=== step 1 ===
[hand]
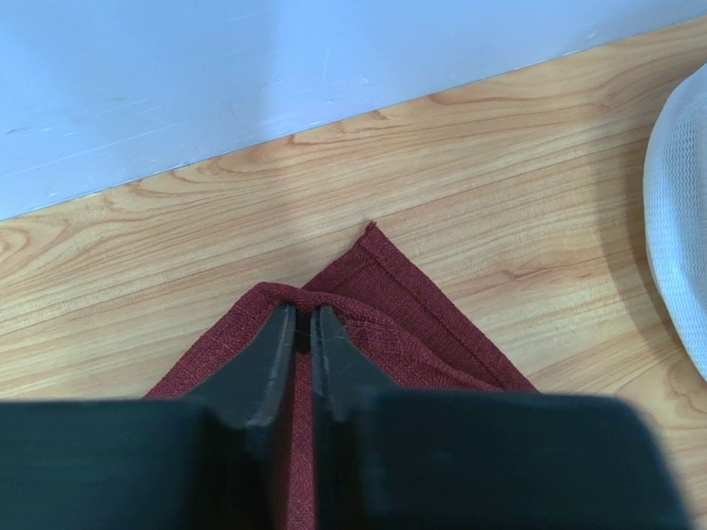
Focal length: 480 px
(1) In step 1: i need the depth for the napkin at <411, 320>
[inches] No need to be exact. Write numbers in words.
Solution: Eight inches.
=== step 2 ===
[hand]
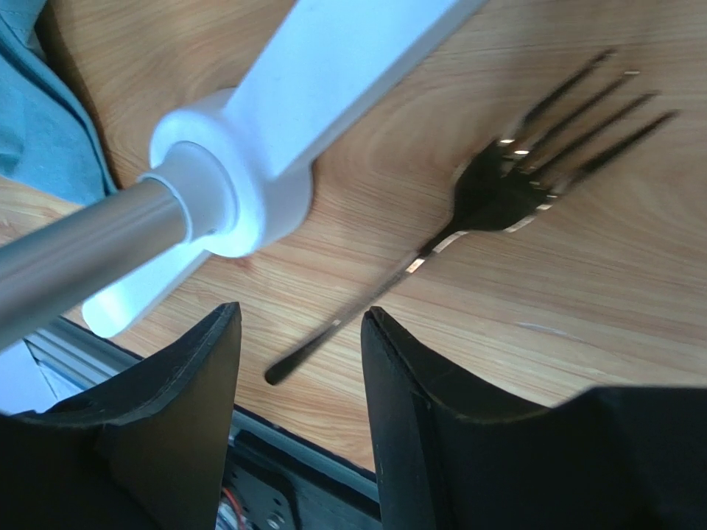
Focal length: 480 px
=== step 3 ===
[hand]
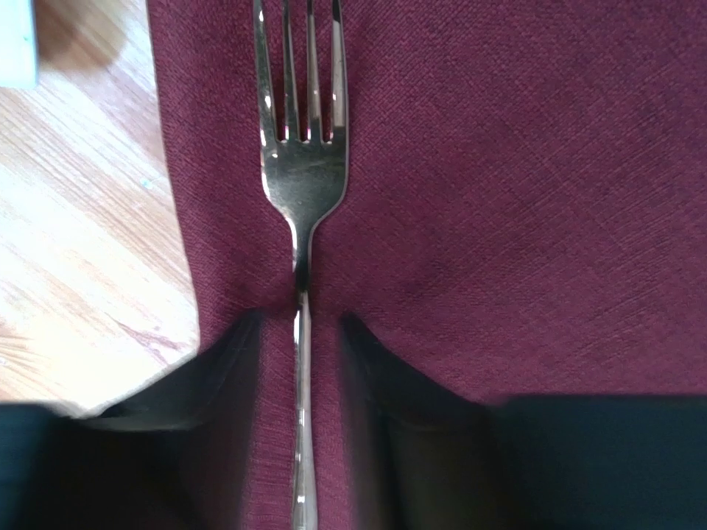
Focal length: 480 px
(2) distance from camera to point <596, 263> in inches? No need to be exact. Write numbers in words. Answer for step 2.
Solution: Five inches.
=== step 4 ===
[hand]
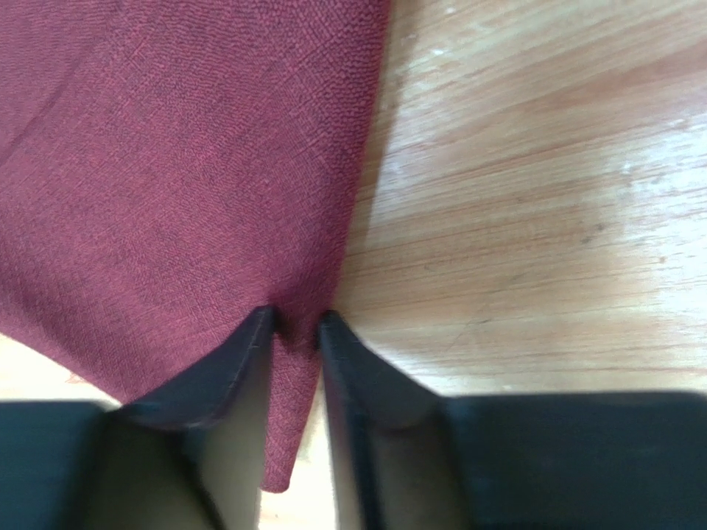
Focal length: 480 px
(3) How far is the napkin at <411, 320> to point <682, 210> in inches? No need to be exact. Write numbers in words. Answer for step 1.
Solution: Four inches.
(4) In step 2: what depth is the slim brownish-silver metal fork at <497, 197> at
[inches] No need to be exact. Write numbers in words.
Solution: Five inches.
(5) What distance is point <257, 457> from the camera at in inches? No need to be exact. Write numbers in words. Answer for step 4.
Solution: Five inches.
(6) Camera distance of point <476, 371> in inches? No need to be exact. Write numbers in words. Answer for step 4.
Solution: Five inches.
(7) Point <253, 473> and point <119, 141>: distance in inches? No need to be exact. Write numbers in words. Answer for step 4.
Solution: Five inches.
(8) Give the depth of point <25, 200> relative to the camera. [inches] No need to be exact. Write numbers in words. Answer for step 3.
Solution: Six inches.
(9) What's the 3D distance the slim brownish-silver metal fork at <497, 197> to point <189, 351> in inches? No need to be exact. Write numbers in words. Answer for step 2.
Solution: Four inches.
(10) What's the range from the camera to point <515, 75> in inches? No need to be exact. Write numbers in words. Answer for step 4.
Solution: Four inches.
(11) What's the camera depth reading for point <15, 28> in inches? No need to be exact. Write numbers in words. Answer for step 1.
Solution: Four inches.
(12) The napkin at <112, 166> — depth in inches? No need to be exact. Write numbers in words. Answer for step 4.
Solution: Six inches.
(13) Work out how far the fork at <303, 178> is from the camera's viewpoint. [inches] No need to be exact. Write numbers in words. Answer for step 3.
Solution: Five inches.
